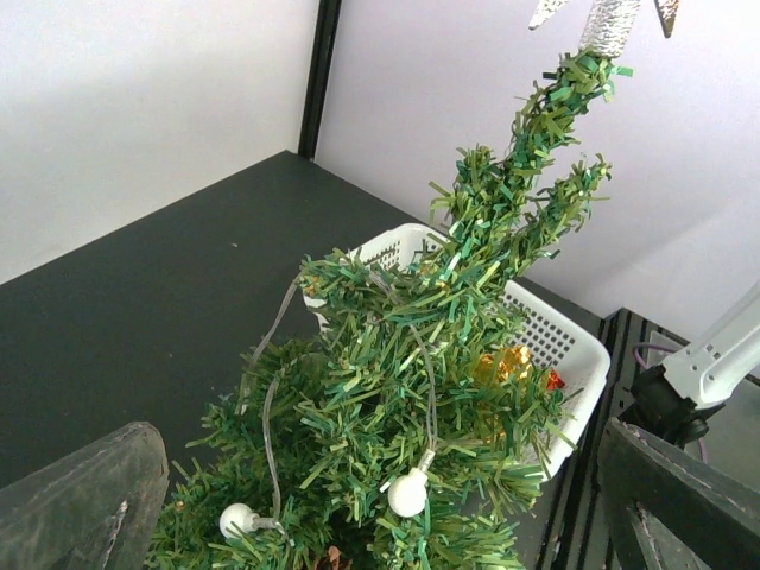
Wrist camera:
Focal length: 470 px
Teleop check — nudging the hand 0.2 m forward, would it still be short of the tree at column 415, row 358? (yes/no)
No
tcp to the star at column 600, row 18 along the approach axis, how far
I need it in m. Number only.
0.076
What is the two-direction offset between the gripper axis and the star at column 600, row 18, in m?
right: 0.059, up: 0.083
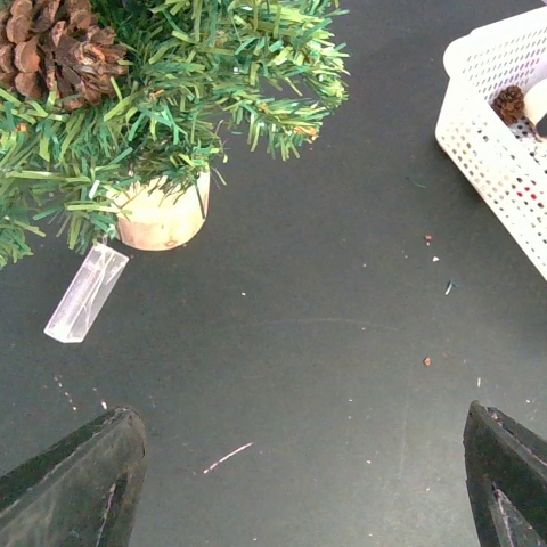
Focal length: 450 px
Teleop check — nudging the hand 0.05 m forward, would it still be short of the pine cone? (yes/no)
Yes
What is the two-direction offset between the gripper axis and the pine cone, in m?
left: 0.088, up: 0.077
